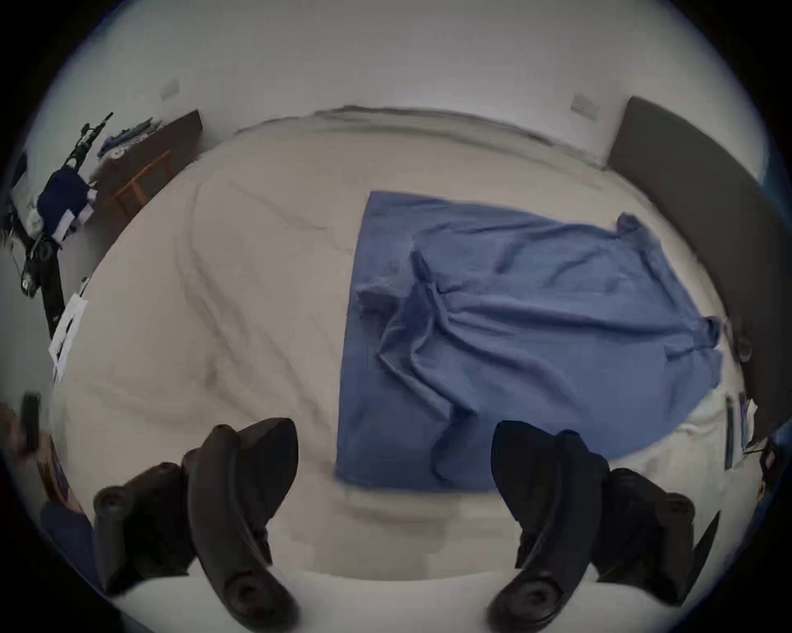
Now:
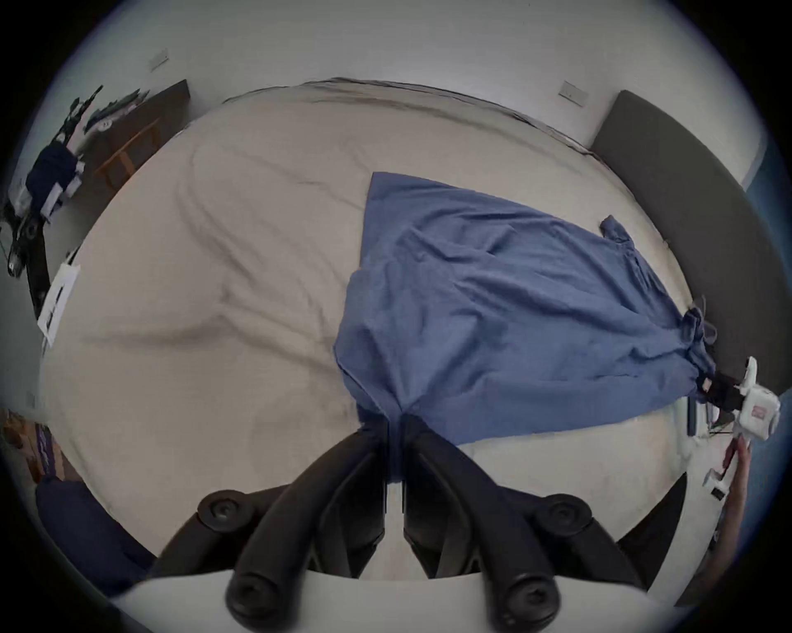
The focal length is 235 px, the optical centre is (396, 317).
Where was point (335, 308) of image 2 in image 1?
[326, 402]
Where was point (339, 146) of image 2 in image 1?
[340, 178]
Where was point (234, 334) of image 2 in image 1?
[211, 423]
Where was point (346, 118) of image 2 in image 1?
[350, 146]
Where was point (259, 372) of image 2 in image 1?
hidden
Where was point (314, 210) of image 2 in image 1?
[305, 262]
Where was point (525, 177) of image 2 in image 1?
[552, 204]
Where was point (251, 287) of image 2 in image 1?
[228, 365]
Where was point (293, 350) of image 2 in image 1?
hidden
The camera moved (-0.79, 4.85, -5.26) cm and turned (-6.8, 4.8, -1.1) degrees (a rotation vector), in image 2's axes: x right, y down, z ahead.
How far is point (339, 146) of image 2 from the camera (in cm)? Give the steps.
Match in image 1: (340, 178)
Lens distortion: too large to triangulate
Estimated depth ≈ 34.0 cm
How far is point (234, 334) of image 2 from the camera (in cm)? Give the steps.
Match in image 1: (211, 423)
Lens distortion: too large to triangulate
Estimated depth ≈ 18.2 cm
